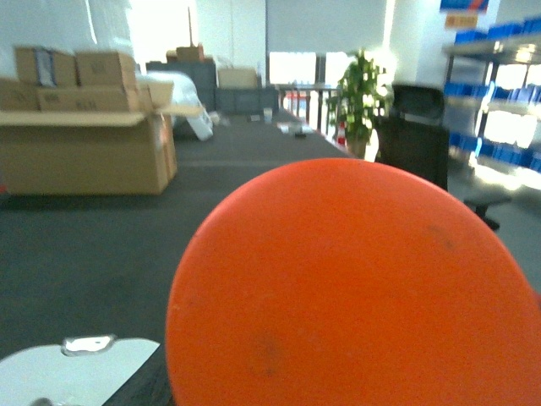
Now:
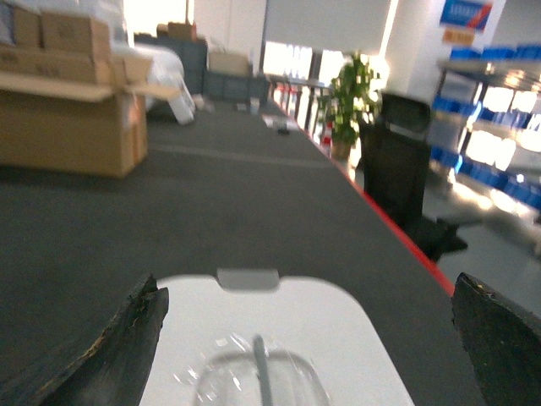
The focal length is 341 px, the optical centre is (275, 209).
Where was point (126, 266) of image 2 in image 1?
hidden
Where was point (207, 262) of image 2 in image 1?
hidden
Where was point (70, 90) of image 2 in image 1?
[108, 118]
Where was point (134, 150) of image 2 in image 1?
[167, 167]
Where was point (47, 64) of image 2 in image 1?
[85, 99]
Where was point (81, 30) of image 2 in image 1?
[111, 64]
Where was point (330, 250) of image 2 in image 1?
hidden
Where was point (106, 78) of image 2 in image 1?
[136, 104]
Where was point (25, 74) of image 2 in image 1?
[67, 110]
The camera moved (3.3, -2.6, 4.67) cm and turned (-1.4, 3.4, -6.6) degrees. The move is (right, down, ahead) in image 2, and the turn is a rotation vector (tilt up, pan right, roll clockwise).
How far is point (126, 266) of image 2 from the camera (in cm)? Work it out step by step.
Match in image 1: hidden, so can't triangulate
Depth ≈ 62.3 cm
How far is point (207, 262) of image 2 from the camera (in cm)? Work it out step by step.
Match in image 1: hidden, so can't triangulate
Depth ≈ 67.7 cm
